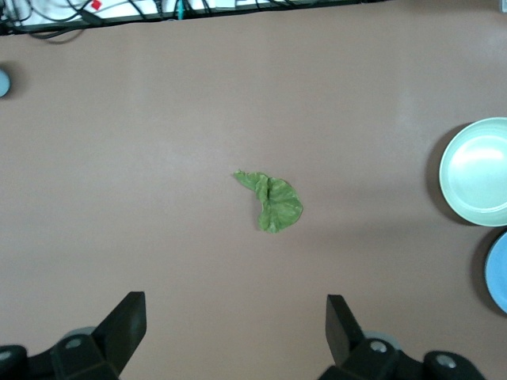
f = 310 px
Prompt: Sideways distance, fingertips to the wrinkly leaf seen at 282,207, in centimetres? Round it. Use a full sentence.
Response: The TCP must translate sideways to align with the wrinkly leaf seen at 282,207, by 6 centimetres right.

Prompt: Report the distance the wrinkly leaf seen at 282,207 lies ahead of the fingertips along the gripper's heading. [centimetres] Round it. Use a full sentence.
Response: Only counting the approach direction, the wrinkly leaf seen at 282,207 is forward of the fingertip plane by 43 centimetres.

